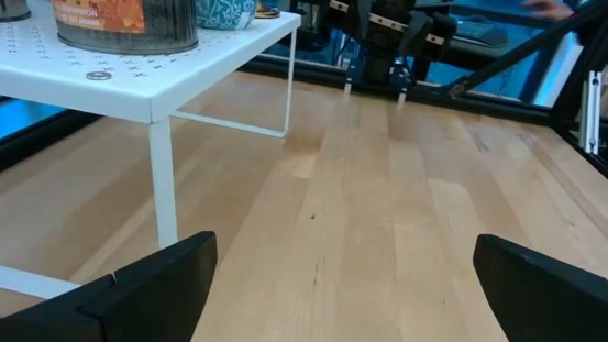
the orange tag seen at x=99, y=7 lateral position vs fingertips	Left 11.5 cm.
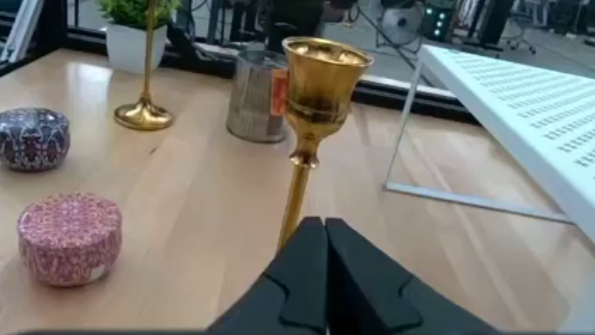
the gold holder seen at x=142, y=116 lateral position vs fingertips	Left 17.2 cm.
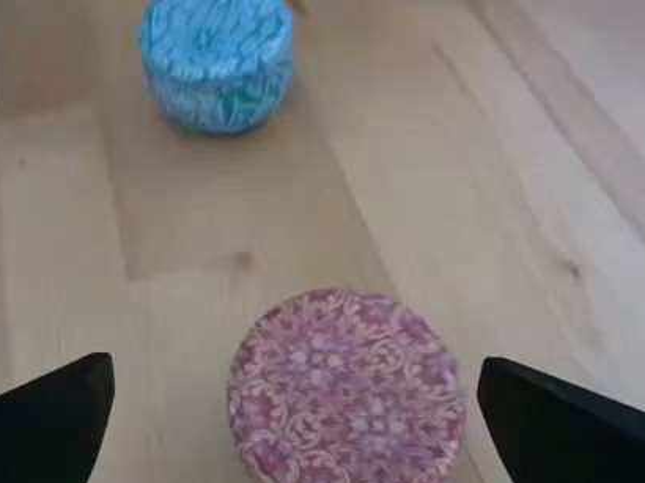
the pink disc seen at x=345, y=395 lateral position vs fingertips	Right 1.5 cm.
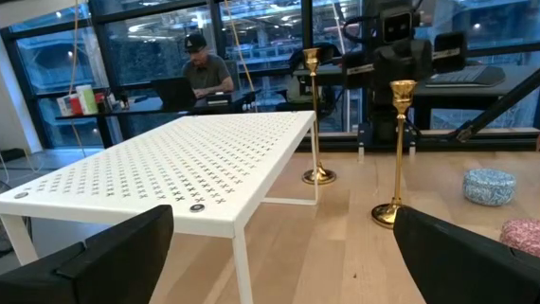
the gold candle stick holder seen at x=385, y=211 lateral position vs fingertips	Right 18.3 cm.
